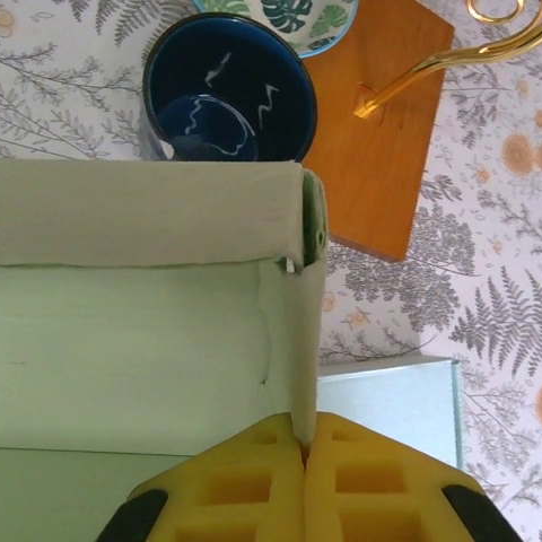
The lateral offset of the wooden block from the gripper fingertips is 5.4cm to the right.
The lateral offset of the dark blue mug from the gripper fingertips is 4.3cm to the left.
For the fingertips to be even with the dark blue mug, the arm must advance 22.7cm.
